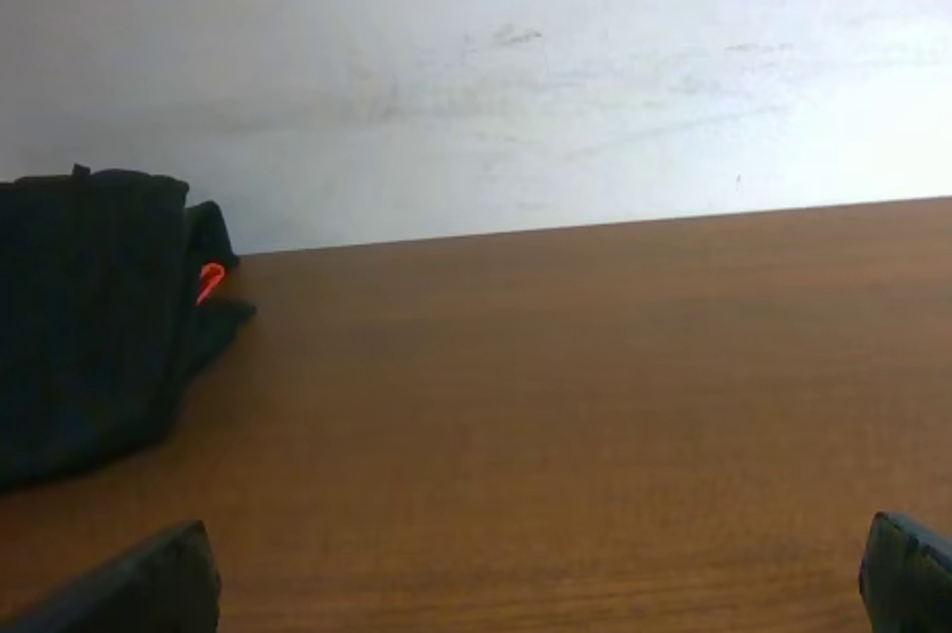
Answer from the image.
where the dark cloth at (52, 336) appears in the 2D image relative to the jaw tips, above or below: above
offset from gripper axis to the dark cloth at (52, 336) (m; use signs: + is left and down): 0.281, 0.105
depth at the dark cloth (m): 0.378
